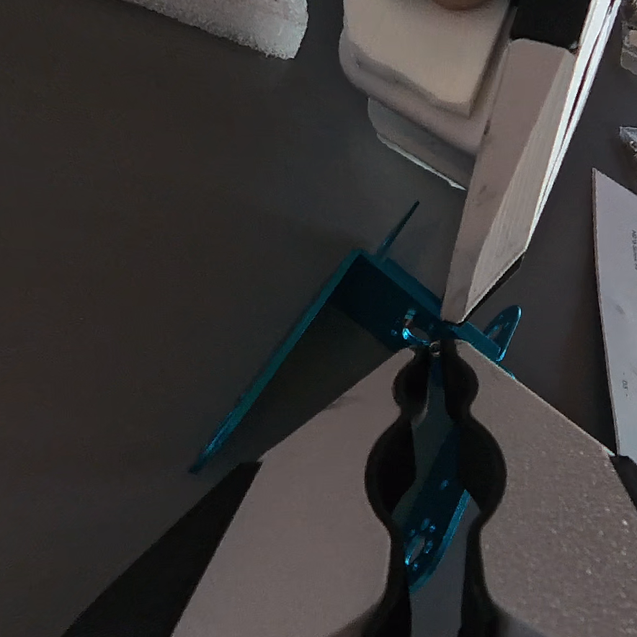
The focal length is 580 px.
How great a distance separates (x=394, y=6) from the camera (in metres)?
0.146

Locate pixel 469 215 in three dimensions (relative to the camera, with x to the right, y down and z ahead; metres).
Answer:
(0.037, -0.024, 0.137)

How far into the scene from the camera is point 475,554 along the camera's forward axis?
0.072 meters

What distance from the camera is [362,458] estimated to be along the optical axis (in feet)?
0.308

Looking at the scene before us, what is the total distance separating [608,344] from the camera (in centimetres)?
20.0

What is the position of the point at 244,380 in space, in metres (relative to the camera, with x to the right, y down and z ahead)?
(-0.016, 0.017, 0.150)

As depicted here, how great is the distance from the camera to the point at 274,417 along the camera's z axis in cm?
14.9

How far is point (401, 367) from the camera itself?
119 mm

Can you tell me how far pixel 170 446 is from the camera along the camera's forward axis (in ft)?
0.453

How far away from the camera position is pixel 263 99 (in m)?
0.189

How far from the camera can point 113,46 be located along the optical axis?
0.580 feet
